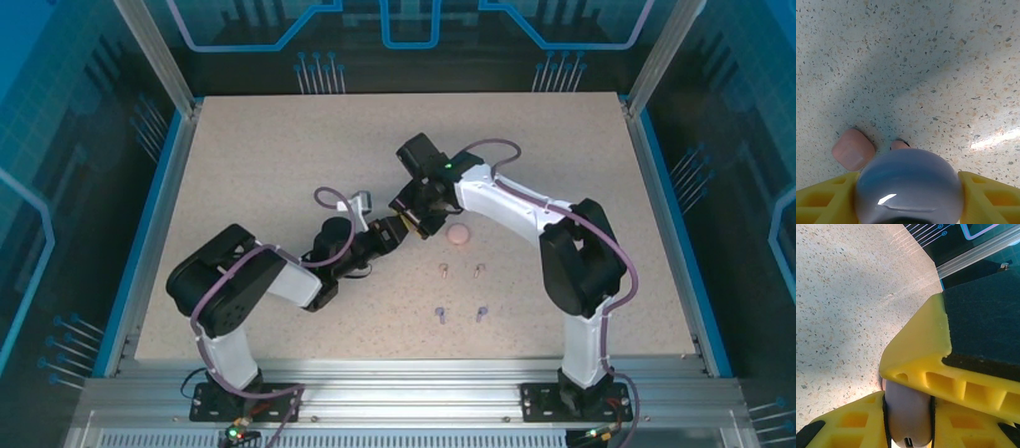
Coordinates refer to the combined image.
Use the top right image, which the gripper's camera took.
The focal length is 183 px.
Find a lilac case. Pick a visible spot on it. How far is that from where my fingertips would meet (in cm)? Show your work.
Where the fingertips would meet: pixel (908, 181), depth ≈ 9.3 cm
Lilac case: pixel (909, 185), depth ≈ 7.0 cm
Ahead = object depth − fingertip depth = 7.0 − 9.3 = -2.3 cm
Right of the fingertips ≈ 0.0 cm
Down from the fingertips ≈ -0.7 cm
Straight-line distance = √(ahead² + right² + down²) = √((-2.3)² + 0.0² + (-0.7)²) = 2.4 cm
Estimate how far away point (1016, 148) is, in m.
0.146
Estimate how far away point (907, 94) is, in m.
0.165
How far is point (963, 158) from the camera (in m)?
0.173
